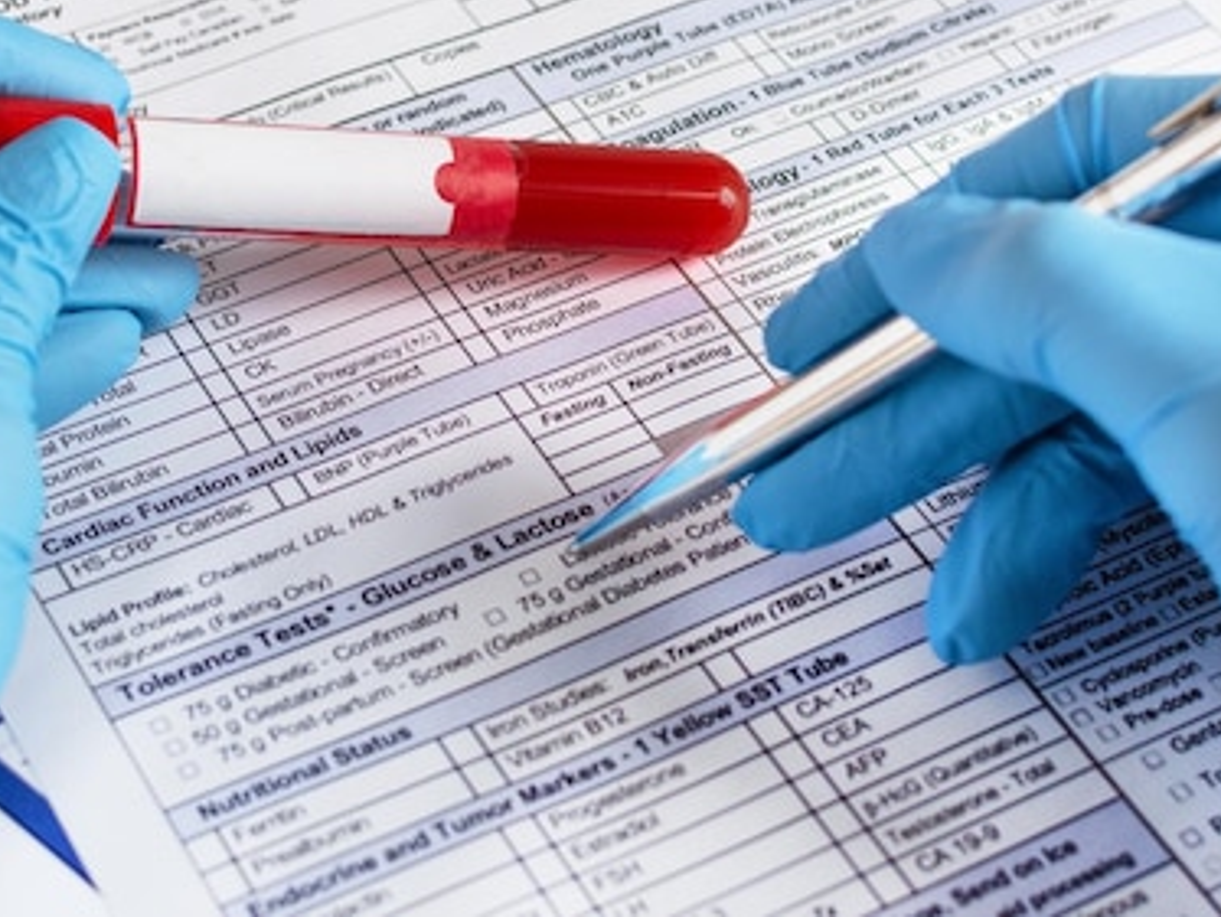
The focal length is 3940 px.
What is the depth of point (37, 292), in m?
0.52
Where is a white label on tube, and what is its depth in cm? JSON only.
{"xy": [285, 181], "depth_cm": 53.1}
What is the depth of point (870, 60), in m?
0.59
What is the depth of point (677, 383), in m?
0.54
